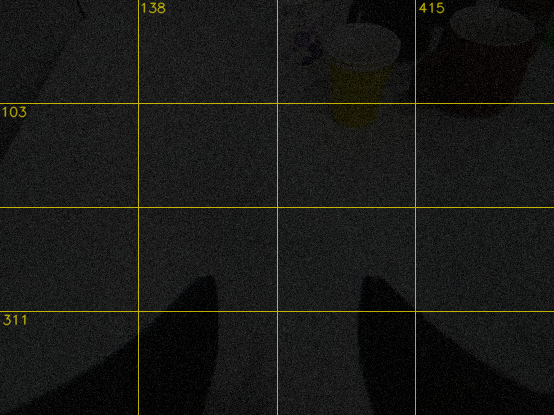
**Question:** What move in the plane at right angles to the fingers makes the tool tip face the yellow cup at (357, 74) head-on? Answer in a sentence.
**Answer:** Go 69 mm right and 34 mm up.

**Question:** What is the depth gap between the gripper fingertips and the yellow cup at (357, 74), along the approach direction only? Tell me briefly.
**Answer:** Close to 302 mm.

